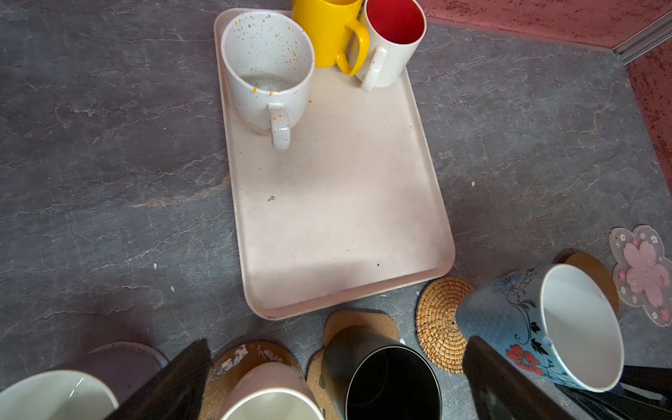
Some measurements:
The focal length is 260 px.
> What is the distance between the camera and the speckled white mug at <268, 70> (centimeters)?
about 33cm
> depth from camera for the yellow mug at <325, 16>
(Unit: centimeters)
about 29cm
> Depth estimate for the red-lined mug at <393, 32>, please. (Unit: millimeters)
about 363mm
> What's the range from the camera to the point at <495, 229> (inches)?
about 15in
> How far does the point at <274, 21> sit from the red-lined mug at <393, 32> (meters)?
about 0.18m
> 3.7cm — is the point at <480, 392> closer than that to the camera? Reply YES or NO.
NO
